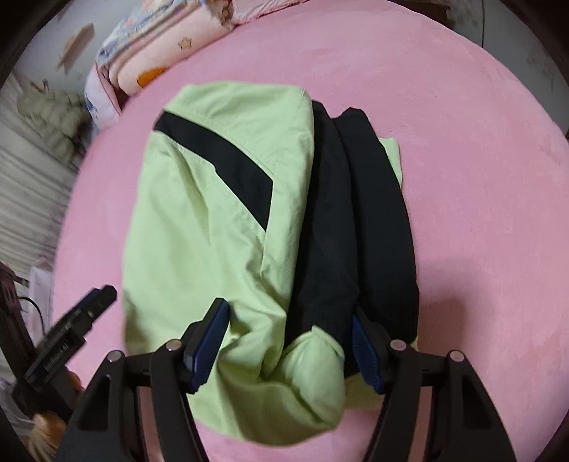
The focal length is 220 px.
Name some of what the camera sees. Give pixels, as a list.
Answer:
- diagonal black band (220, 164)

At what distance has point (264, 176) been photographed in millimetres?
155

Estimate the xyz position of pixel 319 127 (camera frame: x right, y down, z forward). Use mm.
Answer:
(31, -106, 177)

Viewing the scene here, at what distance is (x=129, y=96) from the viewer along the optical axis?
31.69 inches

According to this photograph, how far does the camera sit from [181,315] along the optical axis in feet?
0.516

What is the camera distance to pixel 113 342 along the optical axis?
25.2 cm

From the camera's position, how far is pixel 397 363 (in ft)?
0.215

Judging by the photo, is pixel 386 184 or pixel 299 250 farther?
pixel 386 184

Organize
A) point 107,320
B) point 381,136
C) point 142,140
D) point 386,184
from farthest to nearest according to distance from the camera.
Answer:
point 142,140 → point 107,320 → point 381,136 → point 386,184

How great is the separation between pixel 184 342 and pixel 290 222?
0.093 m

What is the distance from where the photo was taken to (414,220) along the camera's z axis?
166 mm

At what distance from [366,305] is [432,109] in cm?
25.2

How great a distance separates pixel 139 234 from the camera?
188 mm

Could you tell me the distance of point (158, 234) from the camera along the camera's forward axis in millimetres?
181

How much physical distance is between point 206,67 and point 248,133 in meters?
0.581

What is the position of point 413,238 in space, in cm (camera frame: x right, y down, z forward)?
(10.8, -0.4, 16.2)

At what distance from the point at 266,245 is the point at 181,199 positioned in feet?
0.314

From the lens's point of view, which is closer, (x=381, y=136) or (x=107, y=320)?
(x=381, y=136)
